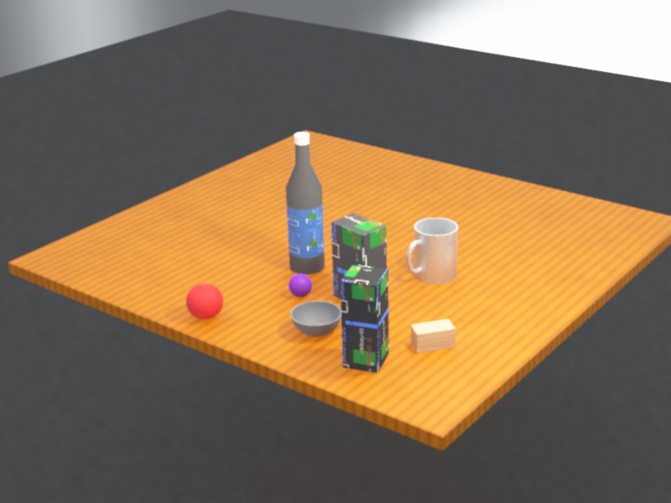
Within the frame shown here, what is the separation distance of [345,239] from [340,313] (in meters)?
0.152

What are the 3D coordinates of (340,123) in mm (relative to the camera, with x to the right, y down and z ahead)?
(29, -676, 5724)

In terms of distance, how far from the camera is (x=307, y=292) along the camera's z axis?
2197 millimetres

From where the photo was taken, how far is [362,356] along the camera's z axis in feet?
6.363

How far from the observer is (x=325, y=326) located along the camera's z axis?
203.0 cm

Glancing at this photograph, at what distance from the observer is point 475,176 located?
278.1 cm

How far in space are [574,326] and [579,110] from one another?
3.909m

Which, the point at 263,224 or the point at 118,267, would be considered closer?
the point at 118,267

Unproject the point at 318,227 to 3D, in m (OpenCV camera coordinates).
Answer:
(-0.036, -0.050, 2.270)

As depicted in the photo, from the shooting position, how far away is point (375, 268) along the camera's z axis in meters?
1.927

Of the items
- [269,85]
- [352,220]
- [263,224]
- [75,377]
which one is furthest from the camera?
[269,85]

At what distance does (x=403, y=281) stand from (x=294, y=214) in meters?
0.266

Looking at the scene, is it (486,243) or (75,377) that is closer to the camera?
(486,243)

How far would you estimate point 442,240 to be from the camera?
7.239 feet

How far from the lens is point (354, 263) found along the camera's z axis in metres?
2.131

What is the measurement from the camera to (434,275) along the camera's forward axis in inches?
88.22

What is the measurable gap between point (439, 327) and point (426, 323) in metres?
0.029
